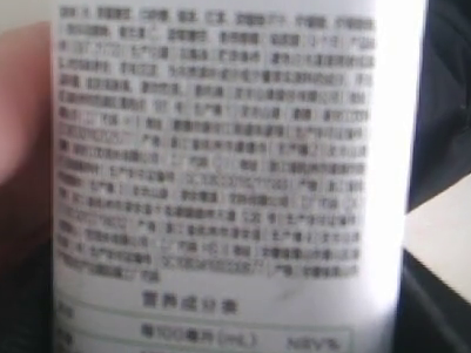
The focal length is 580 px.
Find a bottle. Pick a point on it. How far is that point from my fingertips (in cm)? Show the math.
Where the fingertips would meet: at (231, 276), depth ≈ 12.0 cm
Bottle: at (240, 25), depth ≈ 7.7 cm
Forward = object depth - fingertip depth = 7.7 - 12.0 = -4.3 cm
Right of the fingertips ≈ 0.1 cm
Down from the fingertips ≈ -4.5 cm
Total distance = √(forward² + right² + down²) = √((-4.3)² + 0.1² + (-4.5)²) = 6.2 cm
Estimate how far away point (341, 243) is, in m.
0.08
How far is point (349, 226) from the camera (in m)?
0.08
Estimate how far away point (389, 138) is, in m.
0.08
